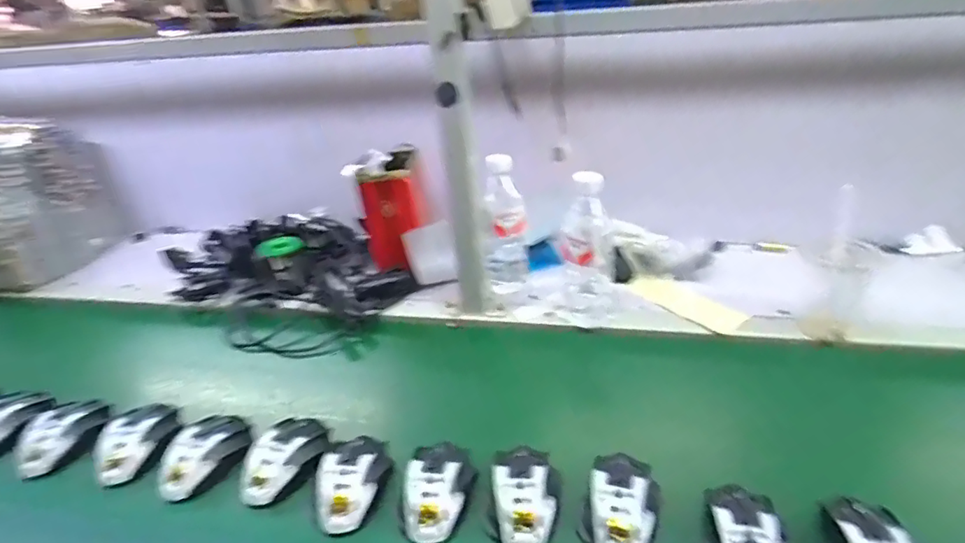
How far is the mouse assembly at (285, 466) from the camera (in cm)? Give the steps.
Opposite edges: (319, 420), (242, 502)
Real size ≈ 12.9 cm
Size in pixels = √((319 − 242)² + (502 − 420)²) = 112 px
Focal length ≈ 560 px
Distance = focal length × real size / size in pixels = 560 × 12.9 / 112 = 64.5 cm
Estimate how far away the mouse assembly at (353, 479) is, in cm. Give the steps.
Opposite edges: (372, 437), (322, 531)
Real size ≈ 11.5 cm
Size in pixels = √((372 − 322)² + (531 − 437)²) = 106 px
Distance = focal length × real size / size in pixels = 560 × 11.5 / 106 = 60.8 cm
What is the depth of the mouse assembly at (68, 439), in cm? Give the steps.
Opposite edges: (14, 458), (112, 406)
Real size ≈ 13.9 cm
Size in pixels = √((112 − 14)² + (458 − 406)²) = 111 px
Distance = focal length × real size / size in pixels = 560 × 13.9 / 111 = 70.1 cm
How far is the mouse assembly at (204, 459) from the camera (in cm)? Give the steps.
Opposite edges: (161, 497), (241, 417)
Real size ≈ 13.3 cm
Size in pixels = √((241 − 161)² + (497 − 417)²) = 113 px
Distance = focal length × real size / size in pixels = 560 × 13.3 / 113 = 65.9 cm
